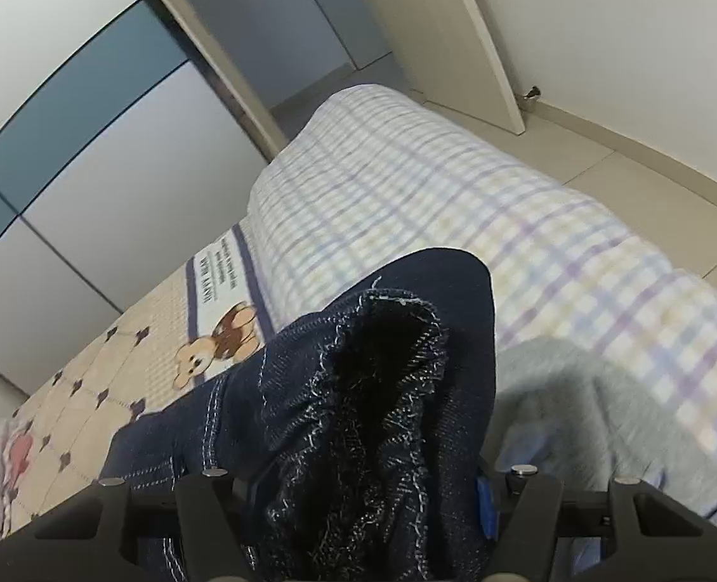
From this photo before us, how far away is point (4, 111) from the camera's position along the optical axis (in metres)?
1.209

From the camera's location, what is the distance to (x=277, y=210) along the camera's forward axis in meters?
1.001

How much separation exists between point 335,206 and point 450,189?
252 millimetres

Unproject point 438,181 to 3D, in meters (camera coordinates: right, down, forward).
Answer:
(0.132, -0.184, 0.763)

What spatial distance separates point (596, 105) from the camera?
1.279 m

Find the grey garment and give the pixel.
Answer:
[595, 414]

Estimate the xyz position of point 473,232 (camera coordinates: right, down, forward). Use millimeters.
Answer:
(156, -82, 634)

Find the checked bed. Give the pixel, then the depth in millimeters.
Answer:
[595,236], 497 millimeters

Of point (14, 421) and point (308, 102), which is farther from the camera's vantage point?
point (308, 102)

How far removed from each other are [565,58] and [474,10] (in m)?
0.345

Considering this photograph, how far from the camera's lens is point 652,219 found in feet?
3.613

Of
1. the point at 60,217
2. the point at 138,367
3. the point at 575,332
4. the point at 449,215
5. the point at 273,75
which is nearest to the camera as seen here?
the point at 575,332

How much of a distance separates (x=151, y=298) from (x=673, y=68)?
155.0 centimetres

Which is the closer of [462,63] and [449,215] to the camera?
[449,215]

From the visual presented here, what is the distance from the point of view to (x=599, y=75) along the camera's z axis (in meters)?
1.168

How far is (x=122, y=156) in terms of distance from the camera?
146.3 cm

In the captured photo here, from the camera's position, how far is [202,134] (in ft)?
4.991

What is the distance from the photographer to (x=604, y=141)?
4.452 feet

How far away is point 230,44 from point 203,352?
2.692m
